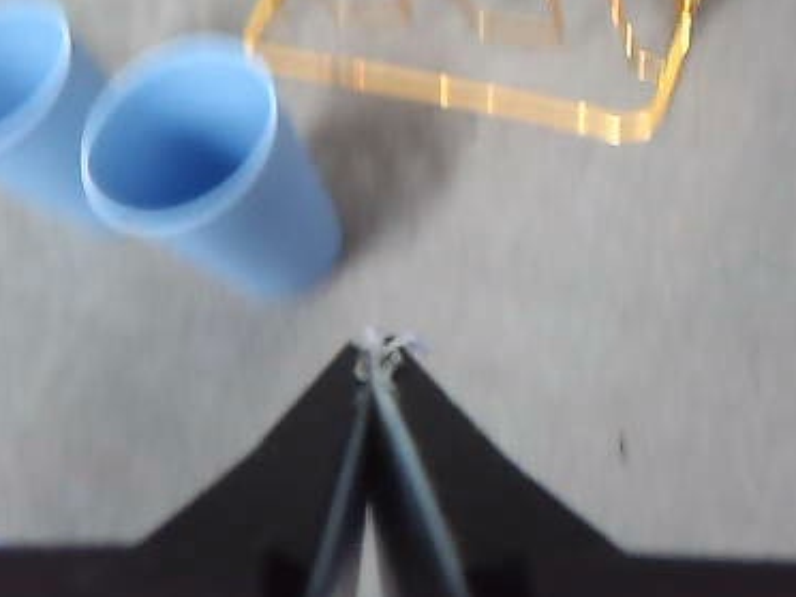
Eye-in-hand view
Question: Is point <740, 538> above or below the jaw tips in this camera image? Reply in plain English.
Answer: In the camera image, point <740, 538> is below the jaw tips.

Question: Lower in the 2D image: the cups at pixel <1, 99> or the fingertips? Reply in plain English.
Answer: The fingertips are lower in the 2D image.

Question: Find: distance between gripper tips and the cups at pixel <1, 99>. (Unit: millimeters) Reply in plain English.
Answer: The fingertips are 390mm from the cups at pixel <1, 99>.

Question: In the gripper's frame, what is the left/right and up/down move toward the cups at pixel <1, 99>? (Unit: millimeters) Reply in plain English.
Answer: To center the cups at pixel <1, 99> on the tool axis, the gripper moves 185mm to the left and 62mm down.

